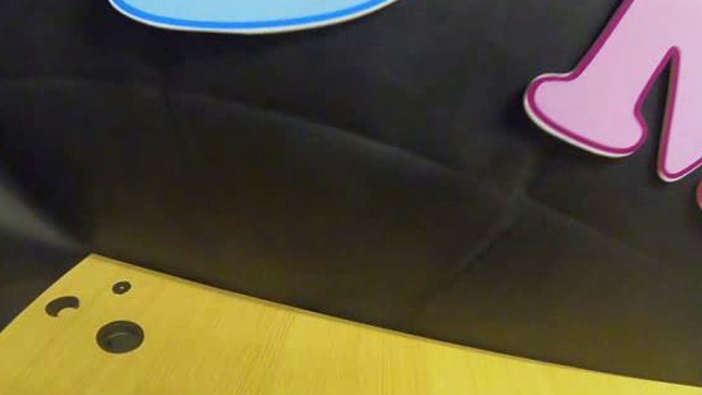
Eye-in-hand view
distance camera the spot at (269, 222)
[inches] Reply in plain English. By my estimate, the spot at (269, 222) is 15.6in from the camera.
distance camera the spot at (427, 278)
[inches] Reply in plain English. By my estimate, the spot at (427, 278) is 16.1in from the camera.
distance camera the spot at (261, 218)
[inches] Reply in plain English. By my estimate, the spot at (261, 218) is 15.6in from the camera.
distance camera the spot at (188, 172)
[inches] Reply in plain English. By my estimate, the spot at (188, 172) is 14.7in from the camera.
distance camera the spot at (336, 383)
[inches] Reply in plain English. By my estimate, the spot at (336, 383) is 14.5in from the camera.
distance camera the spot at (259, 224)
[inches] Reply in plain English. By my estimate, the spot at (259, 224) is 15.7in from the camera.
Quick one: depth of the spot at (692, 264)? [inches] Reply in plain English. Measured from the camera, the spot at (692, 264) is 13.1in away.
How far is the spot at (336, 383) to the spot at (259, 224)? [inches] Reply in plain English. A string stretched from the spot at (336, 383) to the spot at (259, 224) would measure 7.8in.
